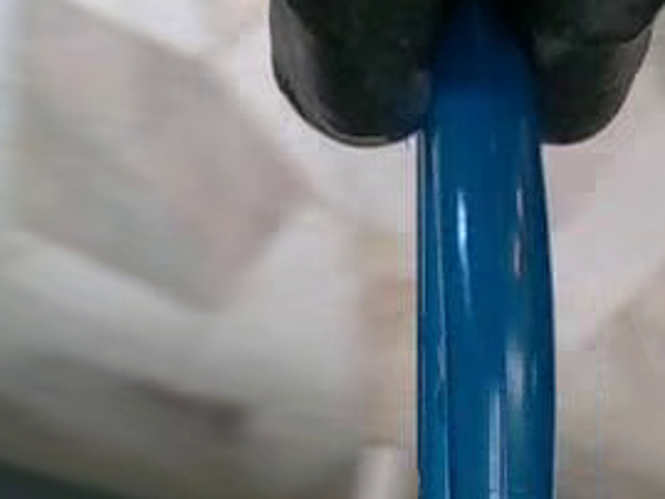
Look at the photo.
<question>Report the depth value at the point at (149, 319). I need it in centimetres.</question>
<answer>It's roughly 100.9cm from the lens.</answer>
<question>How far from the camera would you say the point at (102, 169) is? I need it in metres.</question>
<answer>Roughly 0.904m.</answer>
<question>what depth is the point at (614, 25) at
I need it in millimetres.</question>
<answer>Close to 76mm.</answer>
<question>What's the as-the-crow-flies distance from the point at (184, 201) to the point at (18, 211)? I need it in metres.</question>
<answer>0.163m or so.</answer>
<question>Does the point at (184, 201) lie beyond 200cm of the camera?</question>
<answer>No.</answer>
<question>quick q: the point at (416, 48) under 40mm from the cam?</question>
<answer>No.</answer>
